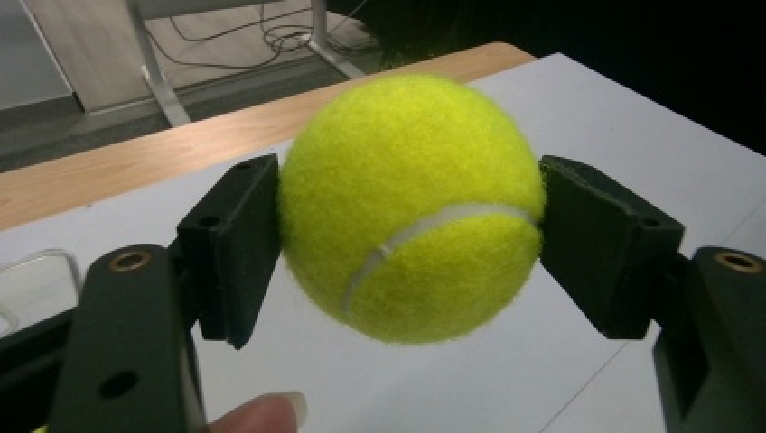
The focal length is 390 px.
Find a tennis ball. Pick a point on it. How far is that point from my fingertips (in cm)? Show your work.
Where the fingertips would meet: at (400, 199), depth ≈ 10.8 cm
Tennis ball: at (412, 193), depth ≈ 6.6 cm
Ahead = object depth − fingertip depth = 6.6 − 10.8 = -4.2 cm
Right of the fingertips ≈ 0.0 cm
Down from the fingertips ≈ 0.1 cm
Straight-line distance = √(ahead² + right² + down²) = √((-4.2)² + 0.0² + 0.1²) = 4.2 cm
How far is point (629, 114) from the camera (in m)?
0.469
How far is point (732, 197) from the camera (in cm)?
37.6
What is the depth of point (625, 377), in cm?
23.7
